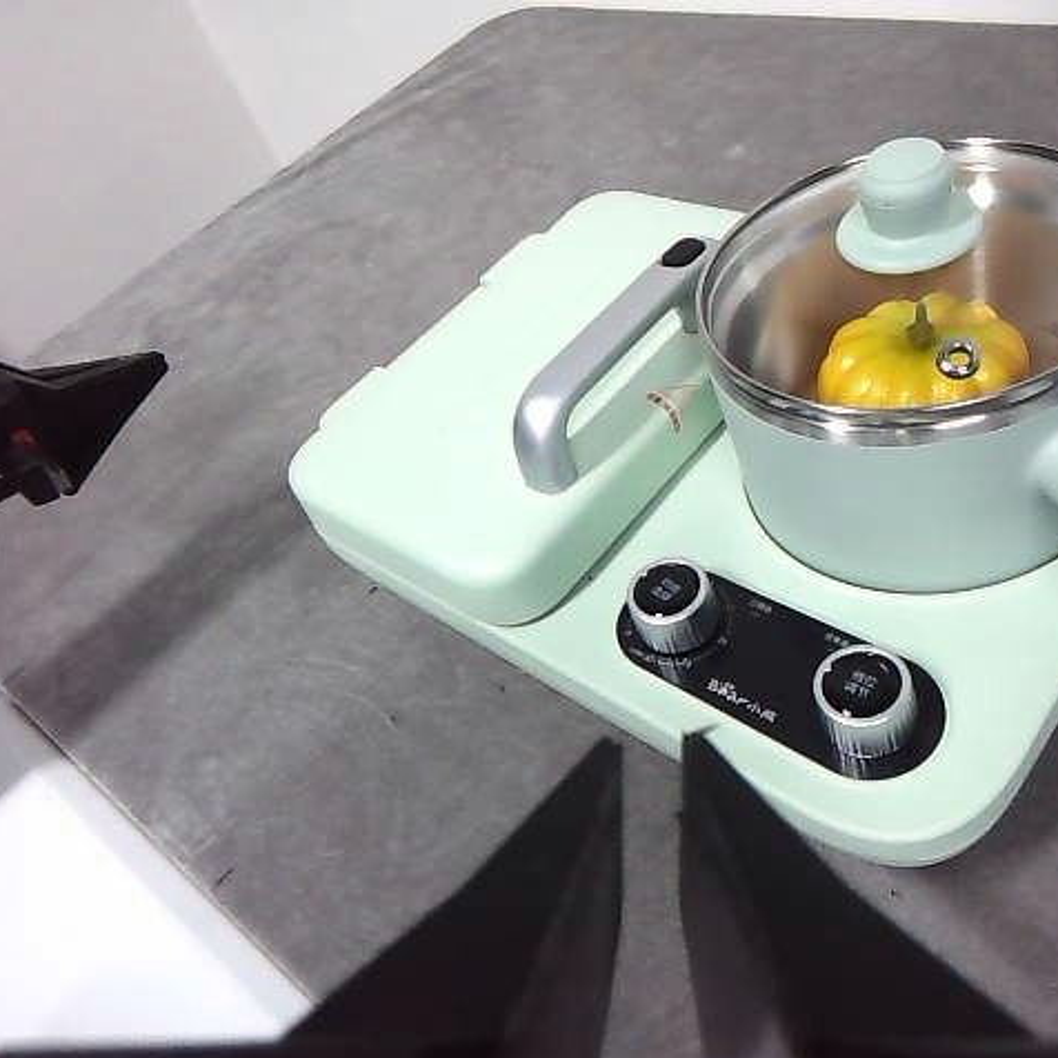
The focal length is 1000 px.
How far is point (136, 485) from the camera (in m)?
0.65
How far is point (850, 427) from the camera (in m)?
0.32
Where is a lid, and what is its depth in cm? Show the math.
Pixel: (1016, 227)
Endpoints: (926, 141), (926, 438)
Size in pixels = 438 - 141 = 297 px
Actual size ~ 10.1 cm
Distance = focal length * actual size / size in pixels = 1000 * 10.1 / 297 = 34.0 cm
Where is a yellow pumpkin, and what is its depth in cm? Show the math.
Pixel: (932, 350)
Endpoints: (830, 348), (1025, 348)
Size in pixels = 1025 - 830 = 195 px
Actual size ~ 7.1 cm
Distance = focal length * actual size / size in pixels = 1000 * 7.1 / 195 = 36.4 cm
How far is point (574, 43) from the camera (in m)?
0.95
